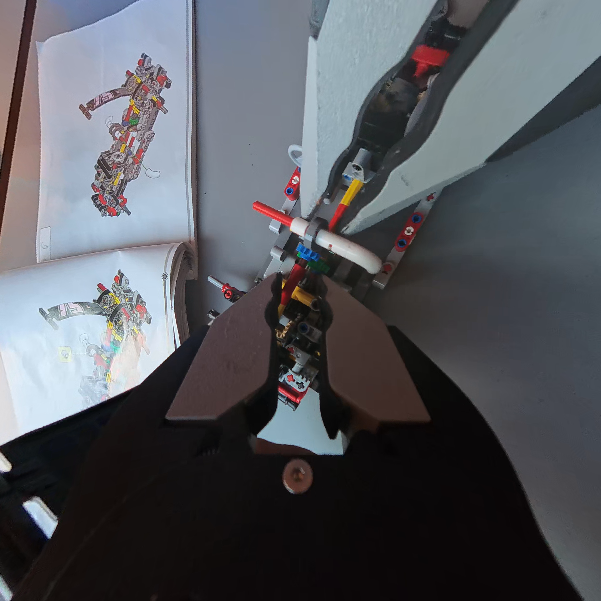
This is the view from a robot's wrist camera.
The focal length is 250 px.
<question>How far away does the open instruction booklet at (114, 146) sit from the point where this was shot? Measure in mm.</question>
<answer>around 240 millimeters</answer>
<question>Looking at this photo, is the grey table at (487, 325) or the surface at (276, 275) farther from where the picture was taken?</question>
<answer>the grey table at (487, 325)</answer>
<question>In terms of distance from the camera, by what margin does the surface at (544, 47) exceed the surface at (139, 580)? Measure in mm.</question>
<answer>around 22 millimeters</answer>
